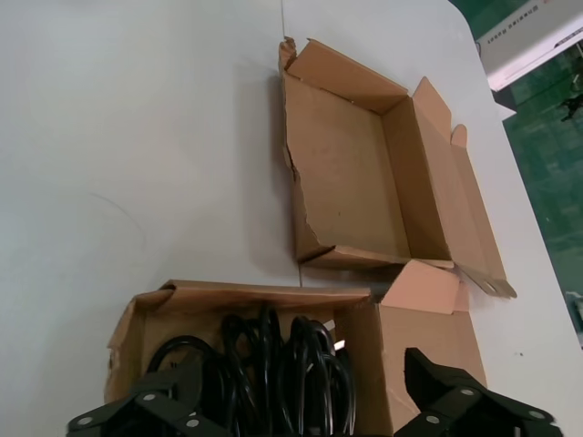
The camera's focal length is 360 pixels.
> For this image, determine the depth of pixel (400, 212).
0.454 m
> Let me know the depth of pixel (316, 351).
0.237 m
> Which of these two is further from the camera: pixel (203, 52), pixel (530, 108)?
pixel (530, 108)
